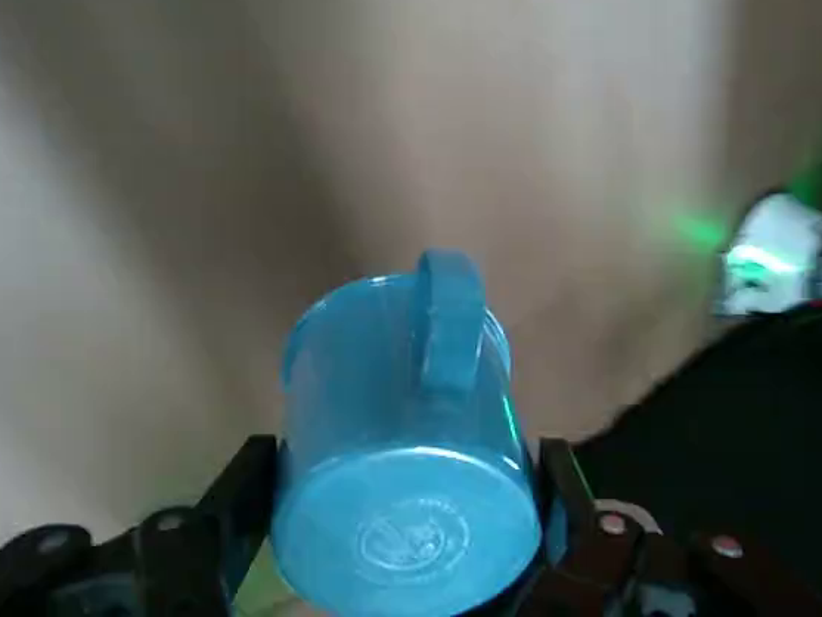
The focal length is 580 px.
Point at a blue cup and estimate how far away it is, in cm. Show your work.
Position in the image: (406, 509)
Opposite edges: (281, 462), (515, 419)
Span in the image = sqrt((515 - 281)^2 + (462 - 419)^2) = 238 px
Real span: about 5.6 cm
Depth = focal length * real span / span in the image = 580 * 5.6 / 238 = 13.6 cm
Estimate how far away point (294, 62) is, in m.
0.444
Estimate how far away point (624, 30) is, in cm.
61.7
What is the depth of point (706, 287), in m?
0.951
